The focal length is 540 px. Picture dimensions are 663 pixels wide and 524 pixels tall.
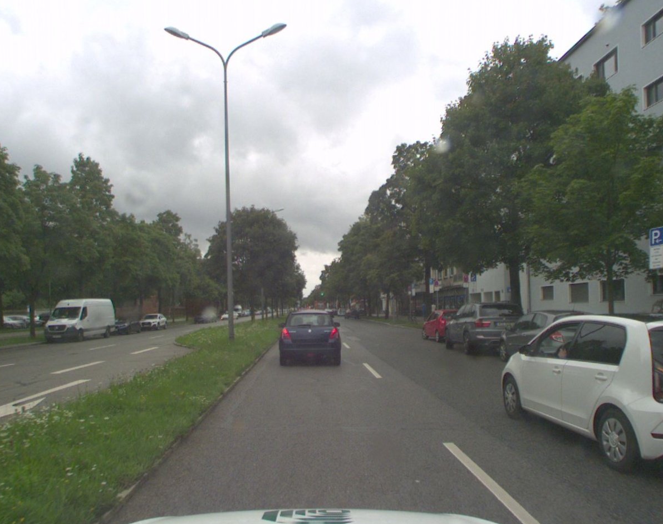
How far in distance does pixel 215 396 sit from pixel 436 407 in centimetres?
342

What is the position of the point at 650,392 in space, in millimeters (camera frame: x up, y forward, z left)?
(-1106, 4709, -2697)

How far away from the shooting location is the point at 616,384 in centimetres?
513

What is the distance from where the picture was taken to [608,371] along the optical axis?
208 inches

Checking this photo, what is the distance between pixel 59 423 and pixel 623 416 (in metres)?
5.39

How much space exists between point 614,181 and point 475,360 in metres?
6.14

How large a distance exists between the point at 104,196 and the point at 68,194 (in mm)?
7977

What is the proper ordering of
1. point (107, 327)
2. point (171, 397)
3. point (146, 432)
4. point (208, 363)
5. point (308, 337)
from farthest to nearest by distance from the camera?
point (107, 327)
point (308, 337)
point (208, 363)
point (171, 397)
point (146, 432)

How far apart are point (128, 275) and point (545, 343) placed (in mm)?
44039

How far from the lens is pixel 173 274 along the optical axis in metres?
54.5

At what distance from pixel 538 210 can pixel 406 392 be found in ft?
32.6

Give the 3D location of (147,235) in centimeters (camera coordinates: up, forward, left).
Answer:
(245, 5202, 1813)

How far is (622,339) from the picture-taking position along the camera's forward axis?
558 cm

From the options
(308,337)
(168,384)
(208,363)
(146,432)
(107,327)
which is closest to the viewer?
(146,432)

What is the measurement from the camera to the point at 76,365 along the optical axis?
15.2 metres

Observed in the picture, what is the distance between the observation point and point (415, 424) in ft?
22.9

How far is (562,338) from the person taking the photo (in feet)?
22.5

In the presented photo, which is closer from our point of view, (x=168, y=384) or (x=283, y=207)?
(x=168, y=384)

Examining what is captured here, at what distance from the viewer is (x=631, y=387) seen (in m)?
4.89

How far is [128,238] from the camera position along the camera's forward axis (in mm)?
46963

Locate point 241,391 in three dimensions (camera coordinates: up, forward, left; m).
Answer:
(-2.37, 9.76, 1.70)

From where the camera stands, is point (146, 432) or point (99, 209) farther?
point (99, 209)

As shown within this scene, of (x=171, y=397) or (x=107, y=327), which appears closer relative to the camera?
(x=171, y=397)
